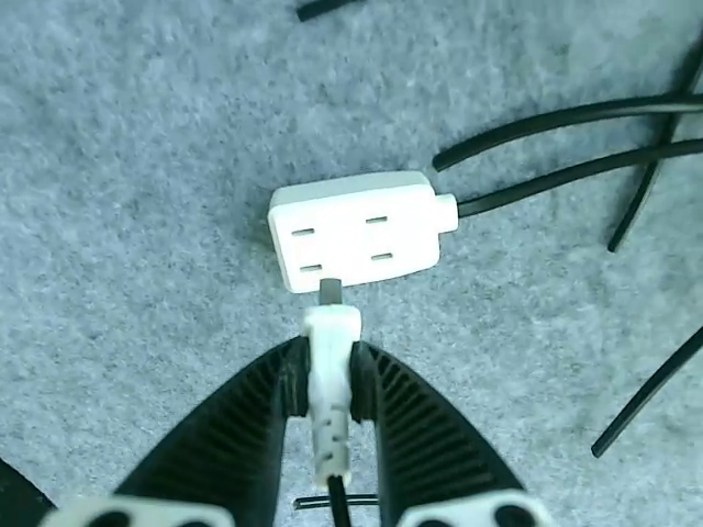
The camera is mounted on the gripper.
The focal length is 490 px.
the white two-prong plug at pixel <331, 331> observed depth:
0.13 meters
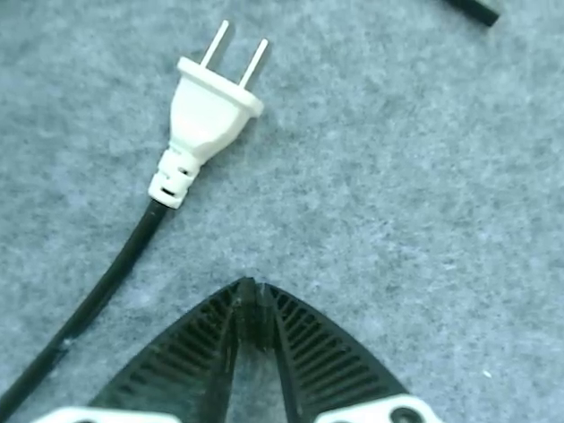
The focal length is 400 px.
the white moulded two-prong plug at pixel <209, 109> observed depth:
0.11 meters
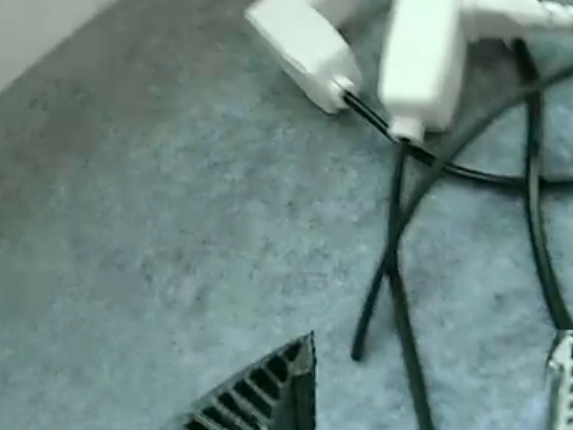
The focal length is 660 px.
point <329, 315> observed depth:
0.24 meters
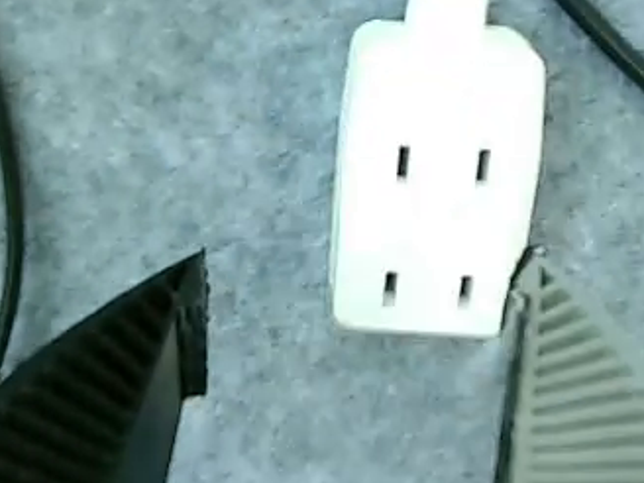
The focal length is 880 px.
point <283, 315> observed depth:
0.17 meters
